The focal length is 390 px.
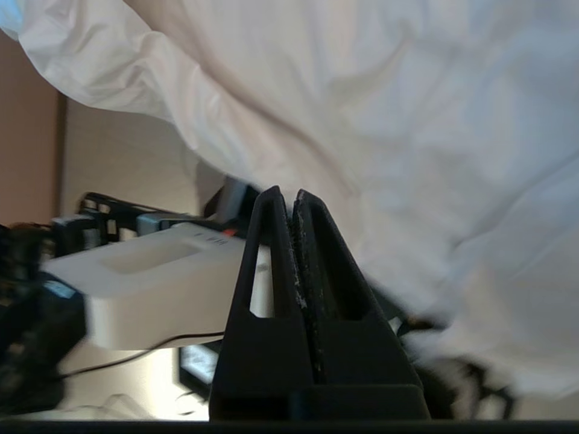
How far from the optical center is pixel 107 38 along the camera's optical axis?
14.05 inches

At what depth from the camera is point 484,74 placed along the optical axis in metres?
0.262

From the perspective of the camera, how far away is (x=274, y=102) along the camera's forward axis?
38.2cm

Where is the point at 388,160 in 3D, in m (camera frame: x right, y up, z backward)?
(0.084, 0.048, -0.342)

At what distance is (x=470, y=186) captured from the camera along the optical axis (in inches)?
11.90

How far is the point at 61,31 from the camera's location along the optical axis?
344 millimetres

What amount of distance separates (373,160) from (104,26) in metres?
0.279

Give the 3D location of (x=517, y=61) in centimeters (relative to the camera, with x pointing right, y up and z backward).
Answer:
(13.9, 9.5, -24.7)

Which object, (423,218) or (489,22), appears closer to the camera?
(489,22)

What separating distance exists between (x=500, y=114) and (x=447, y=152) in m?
0.045

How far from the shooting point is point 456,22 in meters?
0.263

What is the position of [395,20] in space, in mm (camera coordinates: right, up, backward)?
(77, 143, -288)

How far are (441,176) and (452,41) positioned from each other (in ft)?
0.318

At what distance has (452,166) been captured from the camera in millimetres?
303

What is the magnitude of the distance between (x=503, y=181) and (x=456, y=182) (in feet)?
0.112

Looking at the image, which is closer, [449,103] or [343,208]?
[449,103]

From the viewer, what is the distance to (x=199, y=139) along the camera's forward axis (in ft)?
1.357

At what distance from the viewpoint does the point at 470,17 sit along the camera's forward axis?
25.6cm

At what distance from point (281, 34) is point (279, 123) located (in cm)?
8.5

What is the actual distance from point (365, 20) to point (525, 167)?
0.518 feet

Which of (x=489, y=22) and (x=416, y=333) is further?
(x=416, y=333)
